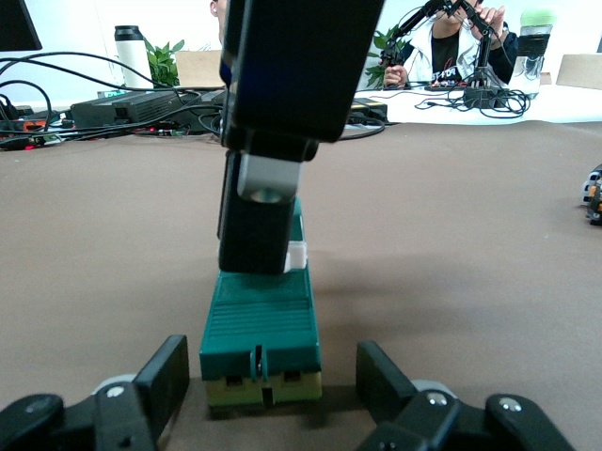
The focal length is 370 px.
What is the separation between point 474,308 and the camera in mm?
186

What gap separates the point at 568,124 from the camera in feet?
1.932

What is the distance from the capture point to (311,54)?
0.353 ft

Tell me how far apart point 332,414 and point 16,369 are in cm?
14.1

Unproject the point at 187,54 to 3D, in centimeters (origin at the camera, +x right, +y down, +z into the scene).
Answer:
(-31.8, -48.2, 99.2)

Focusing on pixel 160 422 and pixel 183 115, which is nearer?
pixel 160 422

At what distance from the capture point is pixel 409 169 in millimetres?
400

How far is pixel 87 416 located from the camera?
106 millimetres

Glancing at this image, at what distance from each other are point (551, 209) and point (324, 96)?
265mm

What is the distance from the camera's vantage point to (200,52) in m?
0.986

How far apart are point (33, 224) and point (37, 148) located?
352 mm

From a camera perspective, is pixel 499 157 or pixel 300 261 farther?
pixel 499 157

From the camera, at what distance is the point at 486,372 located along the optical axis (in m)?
0.149

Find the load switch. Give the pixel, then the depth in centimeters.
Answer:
[261,329], 13.6 centimeters

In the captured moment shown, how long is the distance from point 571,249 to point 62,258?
1.117 feet

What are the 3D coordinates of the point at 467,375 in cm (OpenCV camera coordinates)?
(6.7, 6.0, 14.8)

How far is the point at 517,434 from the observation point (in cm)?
9.2

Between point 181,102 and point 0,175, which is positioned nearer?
point 0,175
